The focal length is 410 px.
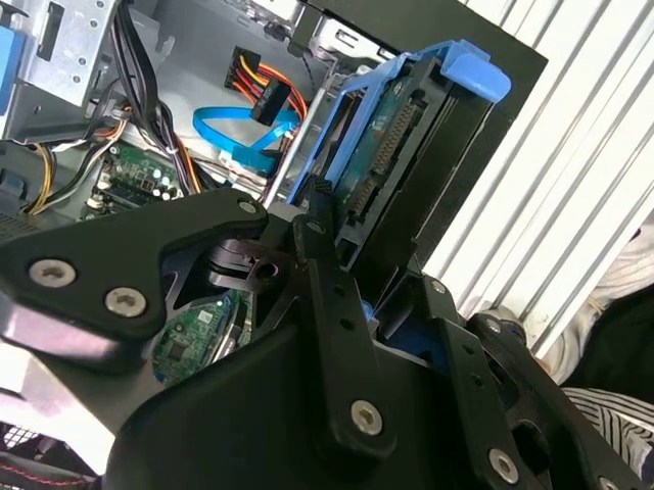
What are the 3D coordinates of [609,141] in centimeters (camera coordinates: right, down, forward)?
(29.3, -10.5, 41.2)

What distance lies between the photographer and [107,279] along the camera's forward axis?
0.226ft

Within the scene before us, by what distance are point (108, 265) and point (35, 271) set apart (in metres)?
0.011

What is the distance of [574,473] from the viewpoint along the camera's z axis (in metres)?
0.078

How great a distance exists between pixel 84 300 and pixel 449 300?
0.095 m

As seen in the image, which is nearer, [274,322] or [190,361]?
[274,322]

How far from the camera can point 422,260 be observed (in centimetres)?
24.7

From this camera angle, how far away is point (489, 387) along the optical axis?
84 millimetres

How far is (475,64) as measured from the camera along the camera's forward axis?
10.8cm

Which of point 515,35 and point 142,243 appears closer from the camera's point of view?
point 142,243

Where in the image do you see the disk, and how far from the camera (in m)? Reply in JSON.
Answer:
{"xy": [404, 133], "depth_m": 0.120}

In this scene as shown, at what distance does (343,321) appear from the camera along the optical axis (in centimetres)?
8.3

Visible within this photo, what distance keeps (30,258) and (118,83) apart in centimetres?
27.6

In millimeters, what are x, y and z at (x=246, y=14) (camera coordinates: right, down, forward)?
(-68, -198, 347)

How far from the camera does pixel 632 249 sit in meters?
0.666

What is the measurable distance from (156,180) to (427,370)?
348 mm

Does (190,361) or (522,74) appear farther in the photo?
(190,361)

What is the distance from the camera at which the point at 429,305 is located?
0.369ft
